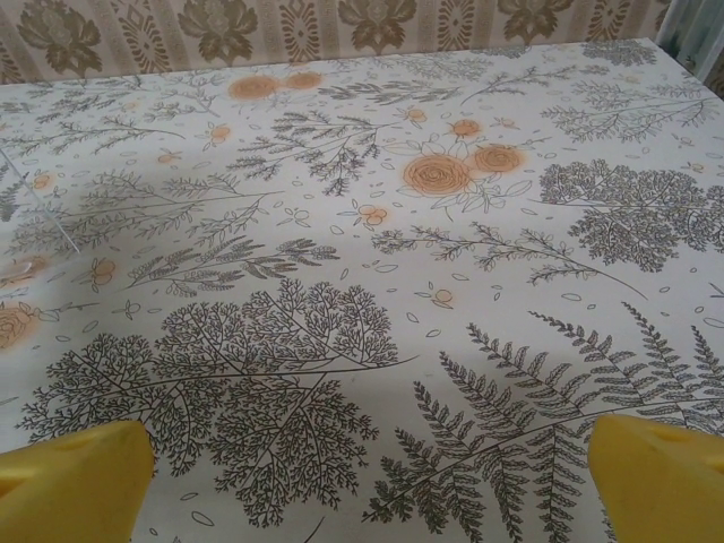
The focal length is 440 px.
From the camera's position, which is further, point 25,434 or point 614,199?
point 614,199

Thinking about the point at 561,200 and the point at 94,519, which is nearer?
the point at 94,519

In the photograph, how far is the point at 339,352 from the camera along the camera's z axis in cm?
19.0

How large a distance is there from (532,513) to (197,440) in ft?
0.403

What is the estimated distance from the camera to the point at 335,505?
0.494 feet

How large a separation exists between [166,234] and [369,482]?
6.73 inches

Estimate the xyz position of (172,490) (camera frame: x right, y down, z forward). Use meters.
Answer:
(-0.069, 0.078, 0.156)

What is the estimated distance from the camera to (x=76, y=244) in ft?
0.795

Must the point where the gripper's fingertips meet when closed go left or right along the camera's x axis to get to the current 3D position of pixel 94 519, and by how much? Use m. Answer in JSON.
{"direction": "left", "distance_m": 0.048}

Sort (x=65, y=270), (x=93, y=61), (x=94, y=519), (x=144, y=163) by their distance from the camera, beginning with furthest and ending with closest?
(x=93, y=61)
(x=144, y=163)
(x=65, y=270)
(x=94, y=519)

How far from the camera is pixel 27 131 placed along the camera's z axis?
324 mm

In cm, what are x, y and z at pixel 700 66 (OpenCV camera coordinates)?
(28.3, -17.3, 36.8)

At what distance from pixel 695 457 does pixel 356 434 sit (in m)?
0.116

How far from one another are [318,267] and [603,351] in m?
0.134

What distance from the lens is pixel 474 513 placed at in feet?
0.483

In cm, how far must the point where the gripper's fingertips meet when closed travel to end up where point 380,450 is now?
7.5

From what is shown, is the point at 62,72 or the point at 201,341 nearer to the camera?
the point at 201,341

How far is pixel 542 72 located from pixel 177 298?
317 millimetres

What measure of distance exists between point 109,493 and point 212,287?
144mm

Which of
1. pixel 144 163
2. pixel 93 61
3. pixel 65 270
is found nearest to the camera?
pixel 65 270

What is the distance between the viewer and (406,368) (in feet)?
0.602

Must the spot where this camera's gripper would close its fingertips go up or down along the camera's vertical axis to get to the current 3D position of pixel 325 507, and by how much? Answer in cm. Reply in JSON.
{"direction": "down", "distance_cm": 4.5}

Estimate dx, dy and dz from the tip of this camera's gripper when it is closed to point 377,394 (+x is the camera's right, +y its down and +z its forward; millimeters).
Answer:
(4, 14, 83)

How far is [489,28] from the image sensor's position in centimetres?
38.9

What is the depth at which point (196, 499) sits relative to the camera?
15.4 cm

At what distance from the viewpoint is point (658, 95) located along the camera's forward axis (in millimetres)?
317

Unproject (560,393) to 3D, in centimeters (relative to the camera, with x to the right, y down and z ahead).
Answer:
(7.7, 4.8, 17.4)
